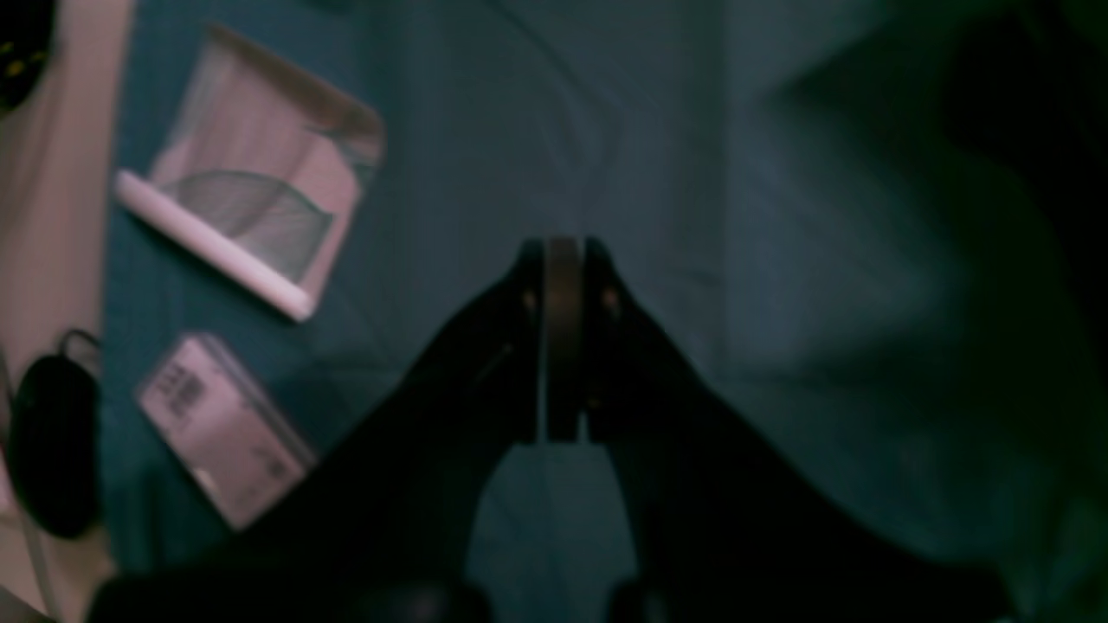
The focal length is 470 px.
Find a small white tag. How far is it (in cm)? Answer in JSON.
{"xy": [225, 429], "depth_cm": 21.7}
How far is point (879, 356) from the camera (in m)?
0.160
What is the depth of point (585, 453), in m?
0.189
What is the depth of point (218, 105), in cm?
24.4
